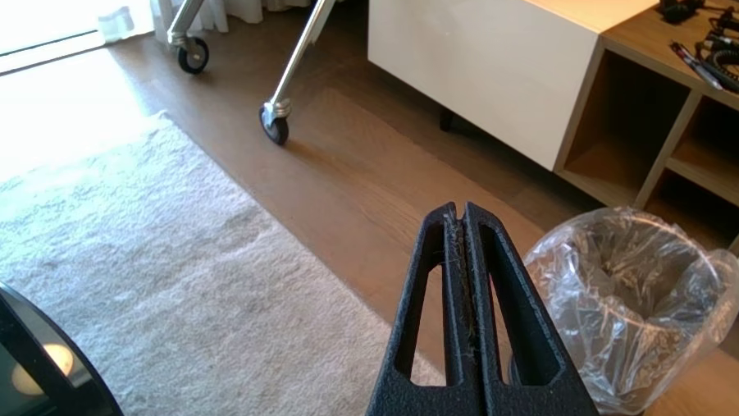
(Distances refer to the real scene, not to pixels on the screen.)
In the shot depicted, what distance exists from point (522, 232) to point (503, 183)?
0.549 feet

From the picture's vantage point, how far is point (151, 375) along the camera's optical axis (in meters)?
0.886

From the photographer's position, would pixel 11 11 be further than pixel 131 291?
Yes

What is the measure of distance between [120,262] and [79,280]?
7.7 cm

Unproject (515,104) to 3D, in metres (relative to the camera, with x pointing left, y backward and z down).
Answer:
(-0.316, -1.149, -0.221)

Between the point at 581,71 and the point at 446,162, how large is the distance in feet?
1.404

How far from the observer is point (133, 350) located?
0.920m

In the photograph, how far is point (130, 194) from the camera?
1.211 metres

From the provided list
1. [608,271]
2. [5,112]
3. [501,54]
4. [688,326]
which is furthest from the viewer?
[5,112]

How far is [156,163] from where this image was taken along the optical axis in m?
1.290

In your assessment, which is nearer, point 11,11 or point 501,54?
point 501,54

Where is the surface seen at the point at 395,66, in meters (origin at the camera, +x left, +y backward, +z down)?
(-0.071, -1.423, -0.364)

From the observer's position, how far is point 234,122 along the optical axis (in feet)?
4.694

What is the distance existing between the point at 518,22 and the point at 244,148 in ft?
2.305

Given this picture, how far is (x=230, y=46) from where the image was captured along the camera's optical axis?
1.730 metres

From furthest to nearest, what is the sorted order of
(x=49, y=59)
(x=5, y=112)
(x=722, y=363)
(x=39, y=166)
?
(x=49, y=59) → (x=5, y=112) → (x=39, y=166) → (x=722, y=363)

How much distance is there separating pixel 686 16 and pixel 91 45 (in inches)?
62.05

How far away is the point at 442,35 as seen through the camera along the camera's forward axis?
1.232 metres

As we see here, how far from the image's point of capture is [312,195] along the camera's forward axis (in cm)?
123.0

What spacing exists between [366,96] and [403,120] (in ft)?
0.496

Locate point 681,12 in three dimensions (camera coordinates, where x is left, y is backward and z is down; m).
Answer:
(-0.571, -0.956, -0.357)

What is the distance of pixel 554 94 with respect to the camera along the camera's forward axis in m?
1.051

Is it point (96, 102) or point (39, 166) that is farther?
point (96, 102)
